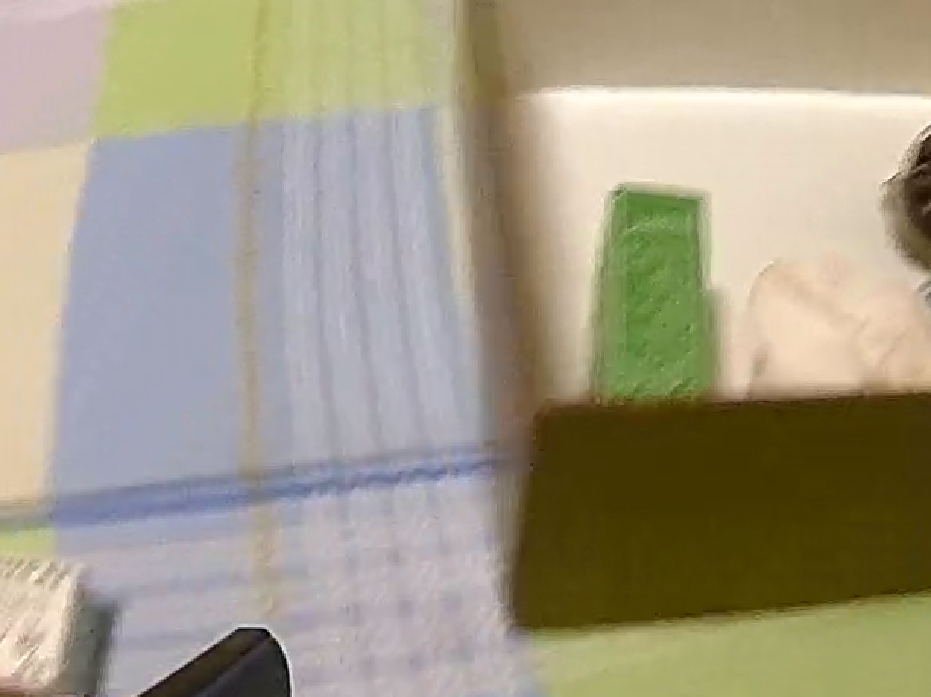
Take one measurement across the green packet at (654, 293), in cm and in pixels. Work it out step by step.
Physical size ≈ 3.5 cm
Edge pixels: (594, 293), (711, 293)
Size in pixels = 711 − 594 = 117 px
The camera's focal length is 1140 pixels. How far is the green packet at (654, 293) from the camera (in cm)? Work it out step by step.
Depth = focal length × physical size ÷ size in pixels = 1140 × 3.5 ÷ 117 = 34.1 cm
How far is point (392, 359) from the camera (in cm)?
38.2
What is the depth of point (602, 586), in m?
0.309
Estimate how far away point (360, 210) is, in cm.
41.9
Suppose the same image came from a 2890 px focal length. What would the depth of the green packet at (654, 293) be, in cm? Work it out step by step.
Depth = focal length × physical size ÷ size in pixels = 2890 × 3.5 ÷ 117 = 86.5 cm
